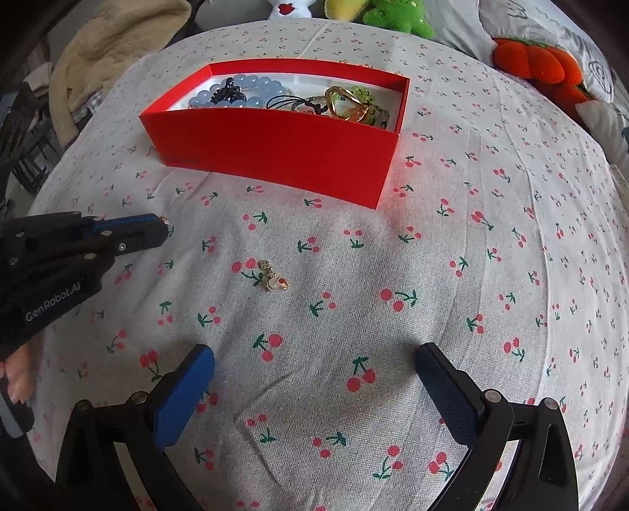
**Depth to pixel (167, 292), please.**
It's 117 mm away.

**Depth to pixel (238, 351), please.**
It's 104 mm away.

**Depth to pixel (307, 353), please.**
It's 104 mm away.

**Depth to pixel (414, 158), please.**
It's 155 mm away.

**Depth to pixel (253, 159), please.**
It's 131 mm away.

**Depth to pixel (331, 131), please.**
It's 98 mm away.

